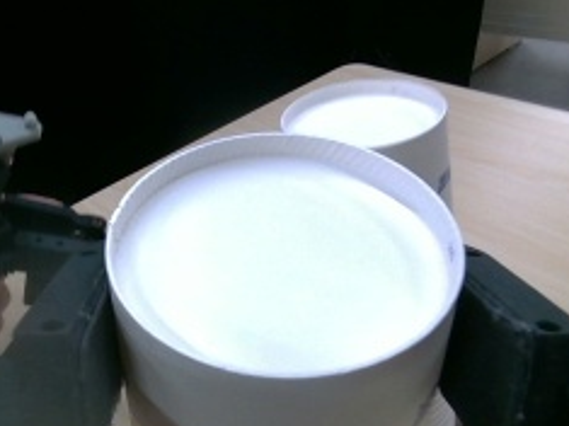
**camera to the paper cup at (284,315) distance pls
Answer in cm. Tell me briefly.**
Close to 7.6 cm.

**Depth order question: does the point at (434,85) come after the point at (197,296) going away from the camera? Answer yes or no.**
Yes

**Given 30 cm, is the point at (105,202) nearer the camera than that? Answer yes or no.**
No

